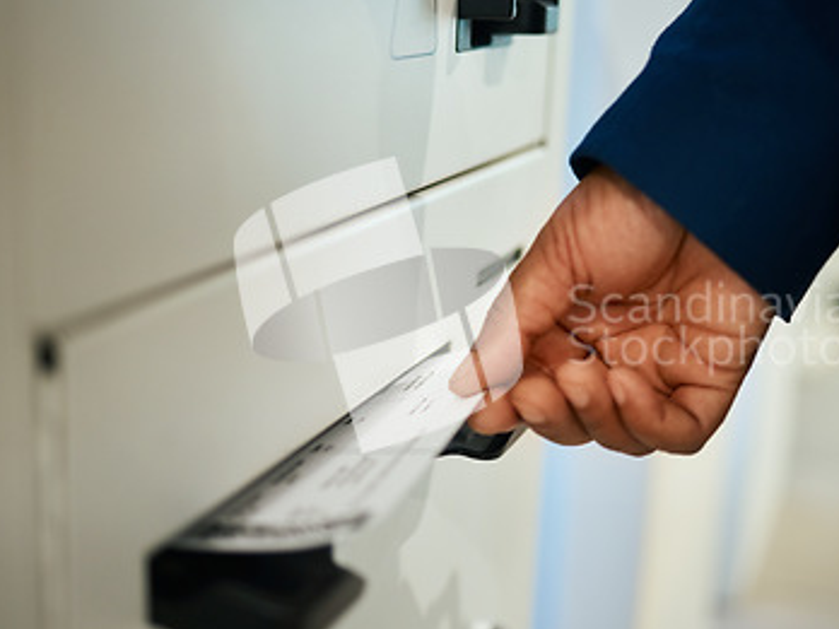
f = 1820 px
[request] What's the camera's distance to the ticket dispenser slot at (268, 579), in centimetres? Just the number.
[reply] 86.1
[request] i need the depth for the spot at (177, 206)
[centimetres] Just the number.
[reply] 83.8
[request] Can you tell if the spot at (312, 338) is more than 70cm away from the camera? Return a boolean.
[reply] true
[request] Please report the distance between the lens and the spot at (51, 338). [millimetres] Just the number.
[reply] 778
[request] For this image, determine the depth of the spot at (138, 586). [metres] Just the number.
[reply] 0.847
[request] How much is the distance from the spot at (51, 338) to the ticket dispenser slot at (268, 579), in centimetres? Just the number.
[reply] 16.4
